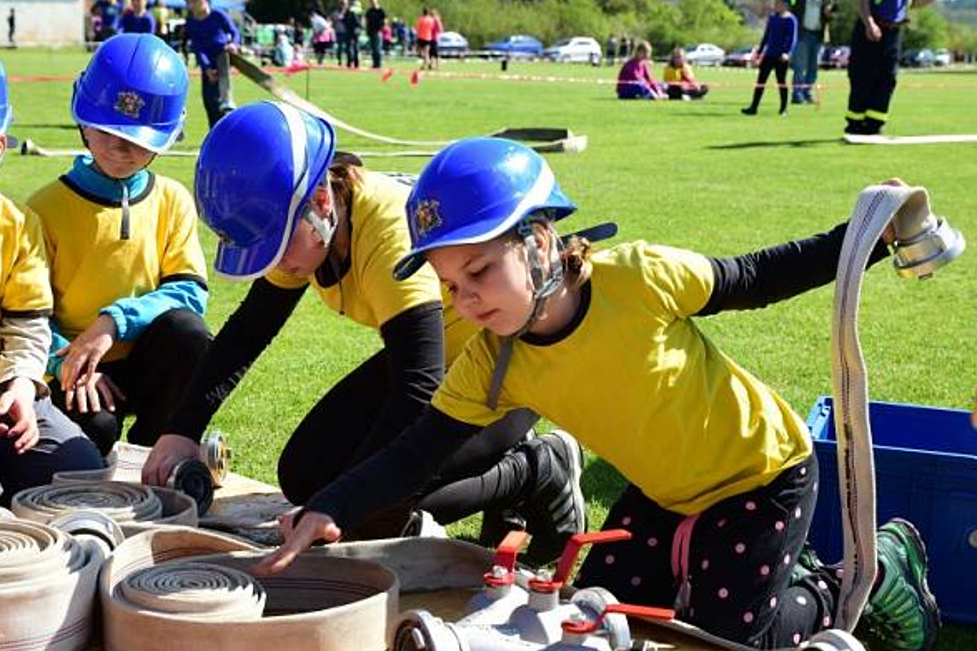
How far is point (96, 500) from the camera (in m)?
3.871
